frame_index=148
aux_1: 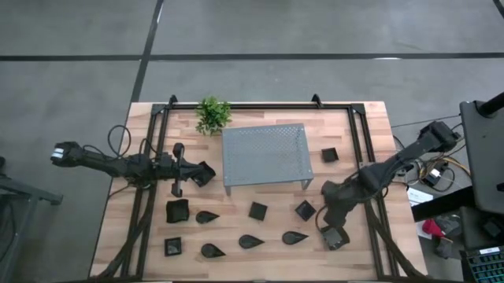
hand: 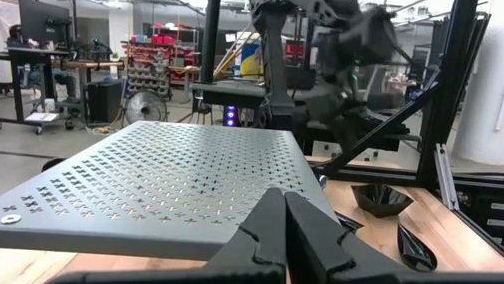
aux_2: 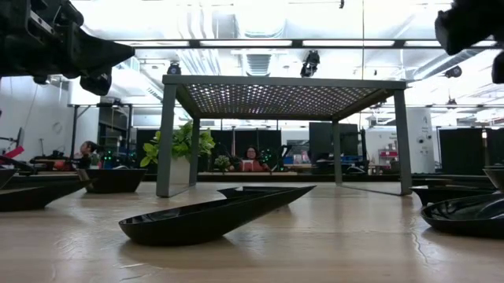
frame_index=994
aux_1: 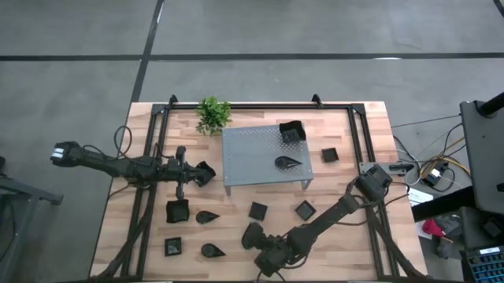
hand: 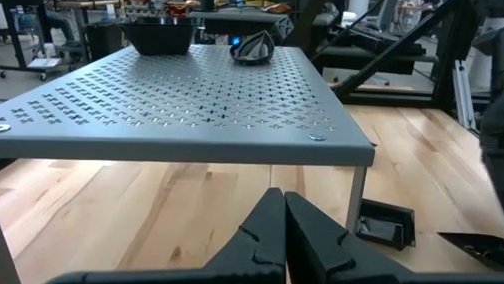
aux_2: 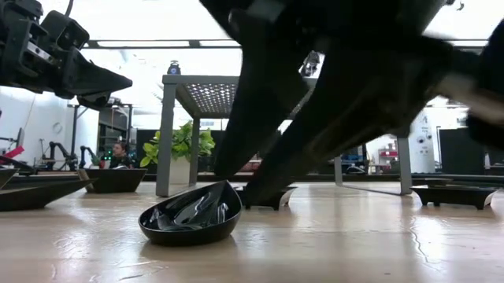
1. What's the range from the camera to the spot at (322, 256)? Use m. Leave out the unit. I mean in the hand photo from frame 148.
0.06
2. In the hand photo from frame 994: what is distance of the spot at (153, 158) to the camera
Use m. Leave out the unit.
0.17
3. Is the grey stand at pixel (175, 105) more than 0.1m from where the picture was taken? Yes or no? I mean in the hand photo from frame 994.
yes
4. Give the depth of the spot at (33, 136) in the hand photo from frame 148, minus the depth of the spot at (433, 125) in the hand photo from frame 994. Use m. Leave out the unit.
2.48
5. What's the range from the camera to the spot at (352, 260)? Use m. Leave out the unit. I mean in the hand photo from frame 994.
0.06
